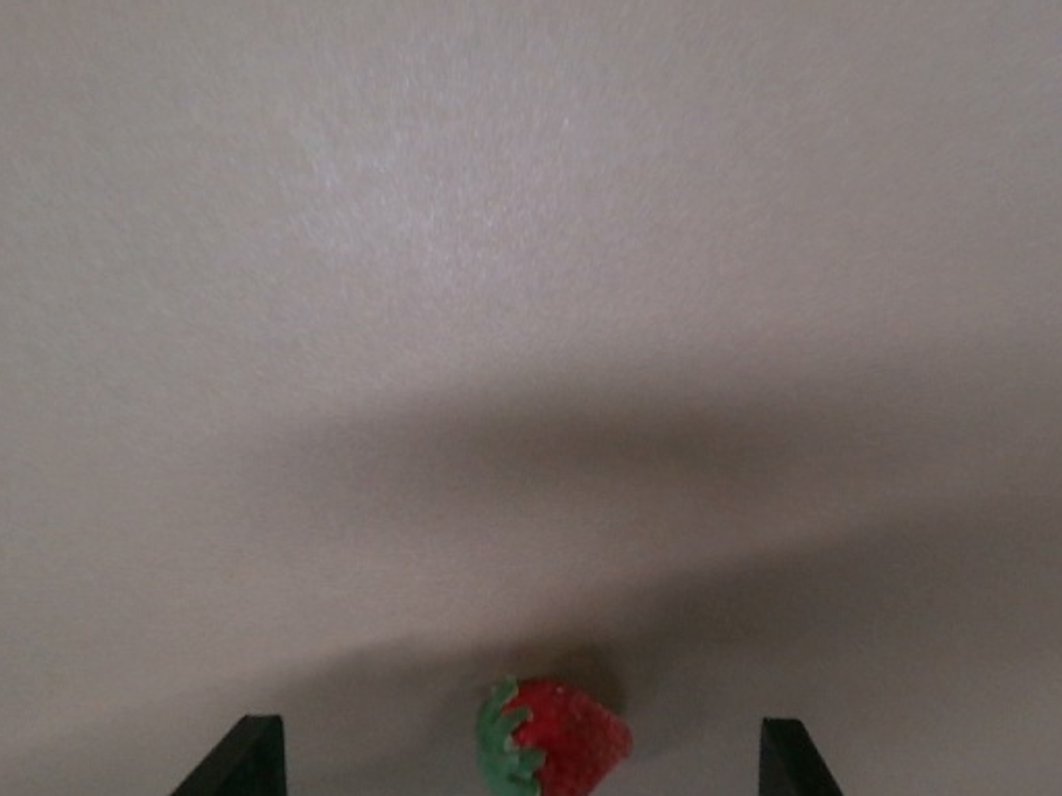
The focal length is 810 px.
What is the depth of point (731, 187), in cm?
18.2
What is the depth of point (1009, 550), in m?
0.197
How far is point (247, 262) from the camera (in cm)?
18.1
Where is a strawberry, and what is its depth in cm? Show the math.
Pixel: (548, 743)
Opposite edges: (492, 691), (590, 790)
Apparent span = sqrt((590 - 492)**2 + (790 - 691)**2) = 139 px
True span ~ 3.1 cm
Distance from the camera = focal length * true span / apparent span = 810 * 3.1 / 139 = 18.1 cm
